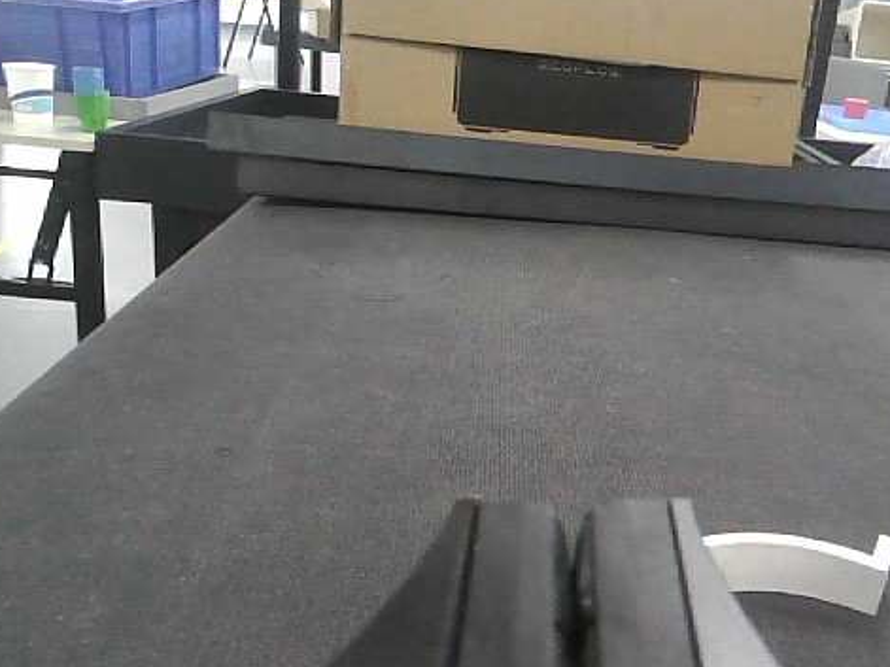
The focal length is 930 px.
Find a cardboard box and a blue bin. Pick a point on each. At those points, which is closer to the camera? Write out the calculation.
Cardboard box: pixel (577, 48), depth ≈ 91.1 cm
Blue bin: pixel (93, 31), depth ≈ 138.3 cm
Depths: 91.1 < 138.3
Closer: cardboard box
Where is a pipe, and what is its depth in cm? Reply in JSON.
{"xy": [805, 560], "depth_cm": 37.8}
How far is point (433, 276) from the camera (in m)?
0.746
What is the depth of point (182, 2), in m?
1.565
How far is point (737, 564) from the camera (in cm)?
38.3
